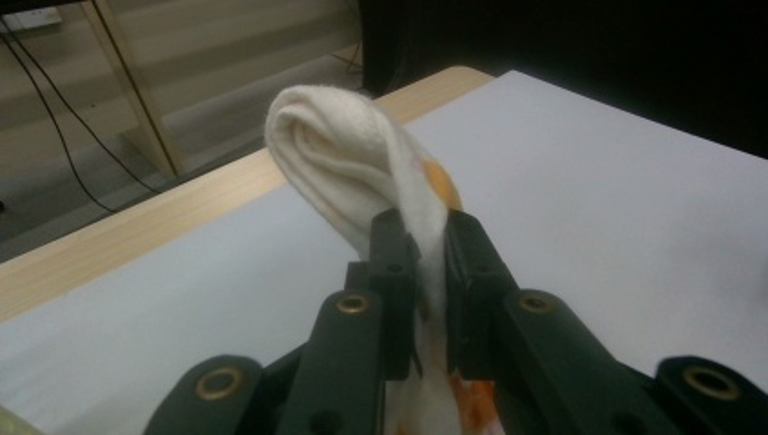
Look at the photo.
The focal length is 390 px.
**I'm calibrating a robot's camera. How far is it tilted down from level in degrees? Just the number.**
45

